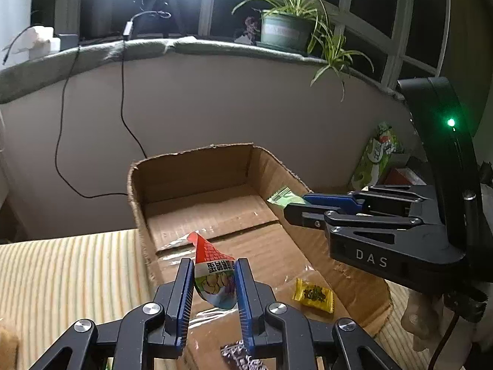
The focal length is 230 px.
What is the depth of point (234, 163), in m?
0.302
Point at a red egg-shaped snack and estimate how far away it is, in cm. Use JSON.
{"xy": [211, 275], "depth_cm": 10.5}
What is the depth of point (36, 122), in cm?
36.9
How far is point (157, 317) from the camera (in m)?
0.073
